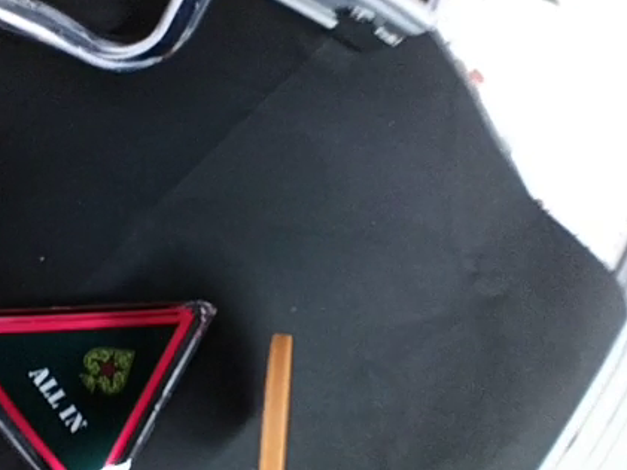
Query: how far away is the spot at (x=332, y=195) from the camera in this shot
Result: about 14.2 cm
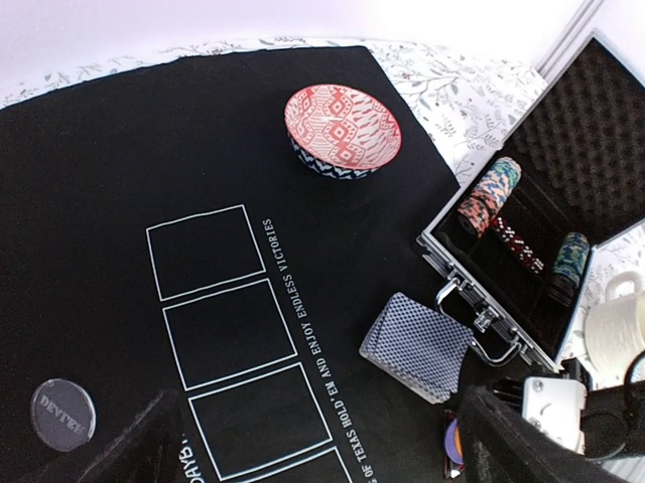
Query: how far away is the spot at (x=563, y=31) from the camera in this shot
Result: about 57.4 cm
